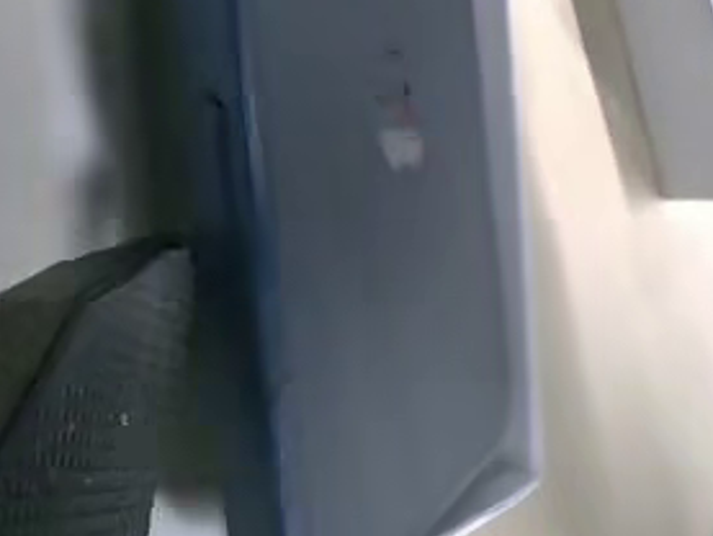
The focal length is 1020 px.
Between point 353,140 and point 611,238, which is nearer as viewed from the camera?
point 353,140

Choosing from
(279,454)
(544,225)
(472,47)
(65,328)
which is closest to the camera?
(65,328)

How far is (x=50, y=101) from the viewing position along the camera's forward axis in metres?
0.113

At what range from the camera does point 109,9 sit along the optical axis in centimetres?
11.6

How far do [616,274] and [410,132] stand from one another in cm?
13.8

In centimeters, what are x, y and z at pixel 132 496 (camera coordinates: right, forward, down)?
(-1.8, 8.8, 1.9)

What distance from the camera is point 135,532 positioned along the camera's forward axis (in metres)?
0.090

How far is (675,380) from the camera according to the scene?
289 millimetres

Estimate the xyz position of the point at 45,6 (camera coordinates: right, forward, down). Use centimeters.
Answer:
(-3.4, 11.2, -2.9)

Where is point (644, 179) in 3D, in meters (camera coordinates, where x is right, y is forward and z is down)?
(0.079, 0.273, -0.024)

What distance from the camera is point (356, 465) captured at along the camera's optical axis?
0.122m

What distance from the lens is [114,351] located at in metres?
0.083

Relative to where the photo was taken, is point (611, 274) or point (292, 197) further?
point (611, 274)

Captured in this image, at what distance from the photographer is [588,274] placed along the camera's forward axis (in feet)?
0.807

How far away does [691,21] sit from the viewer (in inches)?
9.90

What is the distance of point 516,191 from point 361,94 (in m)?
0.069

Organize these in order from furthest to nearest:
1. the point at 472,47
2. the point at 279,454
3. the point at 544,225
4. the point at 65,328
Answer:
the point at 544,225
the point at 472,47
the point at 279,454
the point at 65,328

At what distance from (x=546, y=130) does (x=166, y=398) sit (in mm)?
152

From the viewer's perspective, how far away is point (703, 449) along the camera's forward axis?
30.4 cm

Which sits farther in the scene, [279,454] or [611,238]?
[611,238]

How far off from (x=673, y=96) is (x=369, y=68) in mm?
163

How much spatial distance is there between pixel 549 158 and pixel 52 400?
6.94 inches
